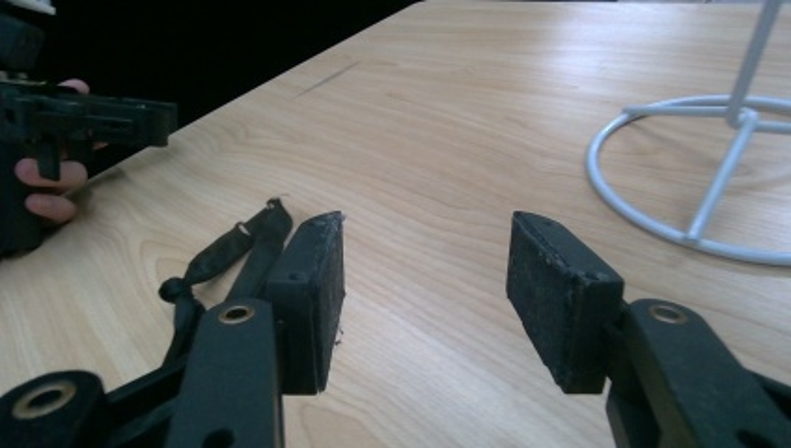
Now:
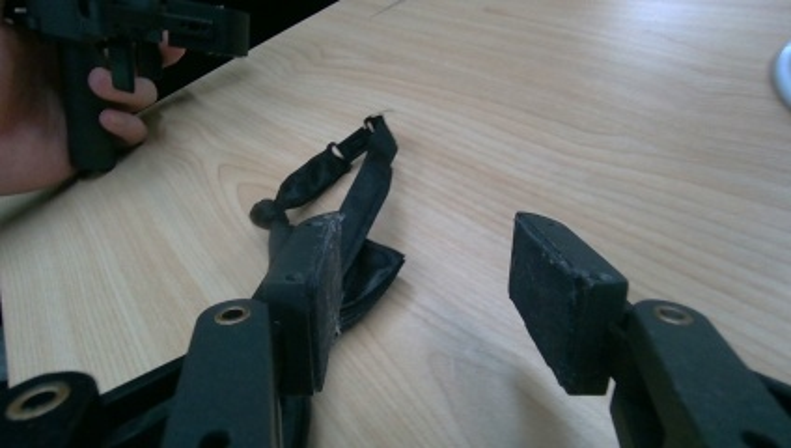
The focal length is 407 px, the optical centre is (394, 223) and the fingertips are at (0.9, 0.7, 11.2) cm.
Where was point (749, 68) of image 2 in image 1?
[572, 151]
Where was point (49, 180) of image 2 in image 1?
out of view
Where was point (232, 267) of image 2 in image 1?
[144, 339]
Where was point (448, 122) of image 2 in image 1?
[343, 199]
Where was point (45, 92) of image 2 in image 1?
out of view
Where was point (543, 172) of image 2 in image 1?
[412, 243]
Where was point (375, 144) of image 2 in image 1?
[271, 224]
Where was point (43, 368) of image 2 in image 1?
out of view
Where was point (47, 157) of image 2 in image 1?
out of view
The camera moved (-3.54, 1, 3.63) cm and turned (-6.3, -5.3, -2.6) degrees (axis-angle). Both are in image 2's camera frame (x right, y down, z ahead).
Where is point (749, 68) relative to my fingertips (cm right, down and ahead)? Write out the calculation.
Same point in image 1: (572, 151)
Lens distortion: small
Without the rotation = (572, 151) rotated by (6.3, 5.3, 2.6) degrees = (629, 109)
Shift in x = 629 − 749 = -120 px
Pixels from centre = 629 − 394 = 235 px
Depth = (focal length × move right − pixels from centre × move ahead) ÷ shift = (407 × (-3.54) − 235 × 3.63) ÷ (-120) = (-1440.78 − 853.05) ÷ (-120) = -2293.83 ÷ (-120) = 19.1 cm
Right of the camera ≈ 16.8 cm
Down from the camera ≈ -7.4 cm
From the fingertips = (right, down, depth) − fingertips = (16.8, -7.4, 19.1) − (0.9, 0.7, 11.2) = (15.9, -8.1, 7.9) cm
Between the fingers? no
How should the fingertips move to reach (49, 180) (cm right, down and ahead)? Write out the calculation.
Same point in image 1: out of view, so can't triangulate
Depth by eye ≈ 25.4 cm
Right of the camera ≈ -21.8 cm
Down from the camera ≈ -2.7 cm
From the fingertips = (right, down, depth) − fingertips = (-21.8, -2.7, 25.4) − (0.9, 0.7, 11.2) = (-22.7, -3.4, 14.2) cm
Between the fingers? no
